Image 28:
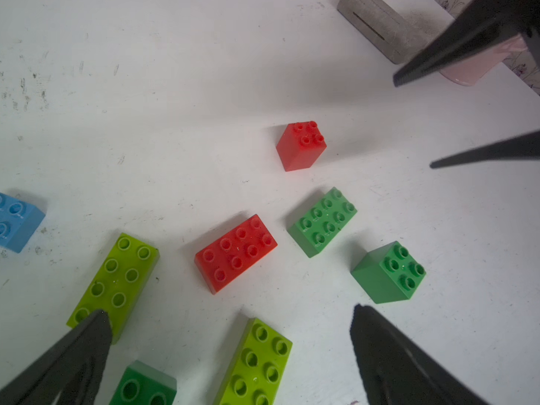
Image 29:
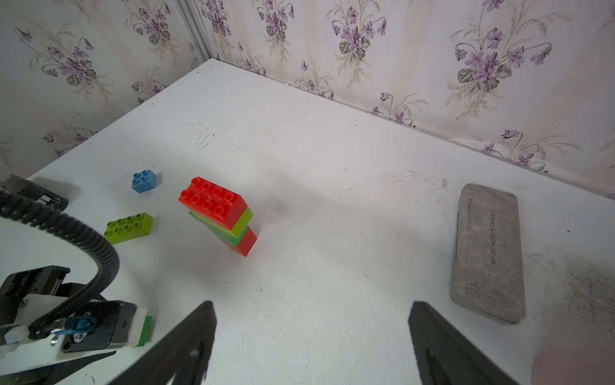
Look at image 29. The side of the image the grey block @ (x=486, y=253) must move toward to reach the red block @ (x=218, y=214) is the left.
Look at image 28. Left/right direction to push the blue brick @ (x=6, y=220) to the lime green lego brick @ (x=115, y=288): right.
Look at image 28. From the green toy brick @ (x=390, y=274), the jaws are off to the left as seen in the photo.
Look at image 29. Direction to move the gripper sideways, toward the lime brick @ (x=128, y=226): left.
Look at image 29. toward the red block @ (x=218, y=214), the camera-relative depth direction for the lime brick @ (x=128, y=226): closer
